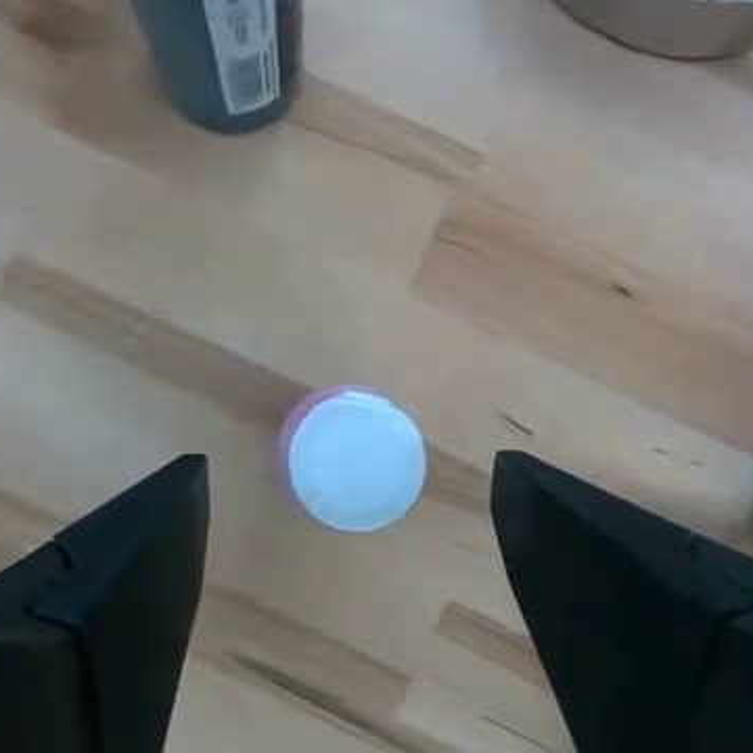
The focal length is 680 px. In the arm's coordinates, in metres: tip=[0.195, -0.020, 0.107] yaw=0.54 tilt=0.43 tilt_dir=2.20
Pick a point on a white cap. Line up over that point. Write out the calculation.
White cap: at (354, 448)
Going straight down, the gripper lands at: (360, 479)
Offset right in the picture: about -0.001 m
Offset up in the picture: about 0.005 m
Picture right, in the arm's axes = (cos(yaw), sin(yaw)) = (cos(0.54), sin(0.54)) = (0.858, 0.514)
Picture up, in the arm's axes = (-sin(yaw), cos(yaw)) = (-0.514, 0.858)
Move = offset right * picture right + offset up * picture up = -0.001 * (0.858, 0.514) + 0.005 * (-0.514, 0.858) = (-0.003, 0.004) m
Target = tip + move = (0.195, -0.020) + (-0.003, 0.004) = (0.192, -0.016) m
Distance to move = sqrt((-0.003)^2 + 0.004^2) = 0.005 m
Lined up already (within 0.02 m)? 0.005 < 0.02, so yes
